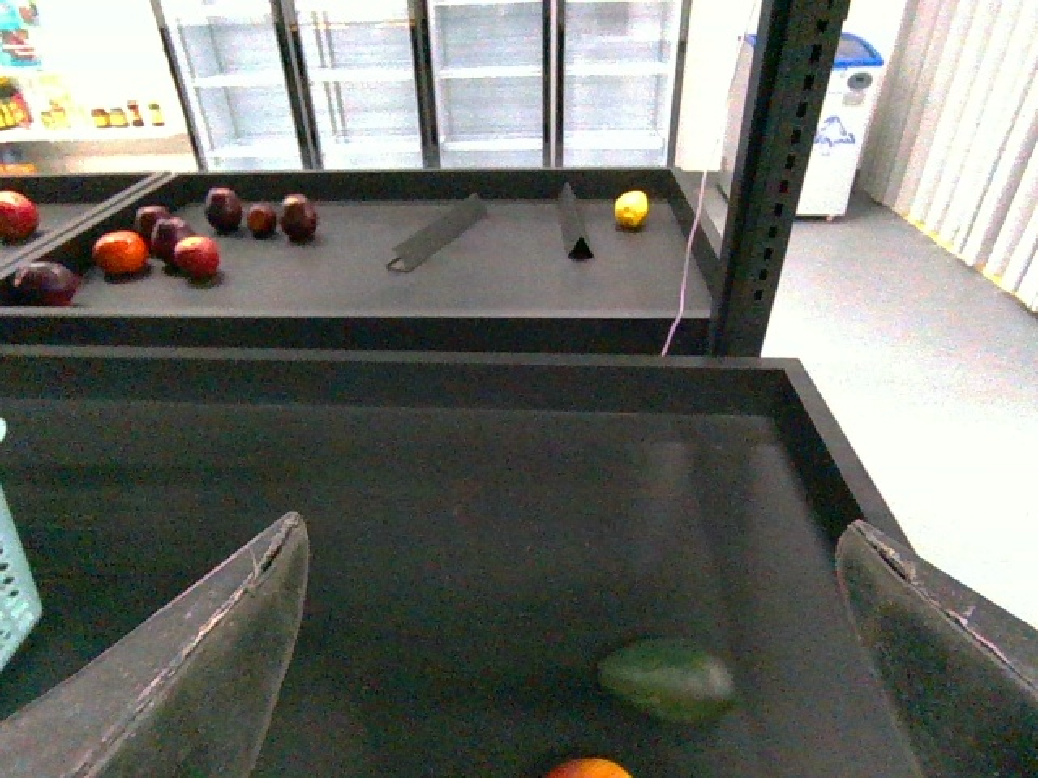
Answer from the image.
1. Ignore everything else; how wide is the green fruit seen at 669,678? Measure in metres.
0.058
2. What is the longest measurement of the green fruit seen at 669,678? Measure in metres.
0.085
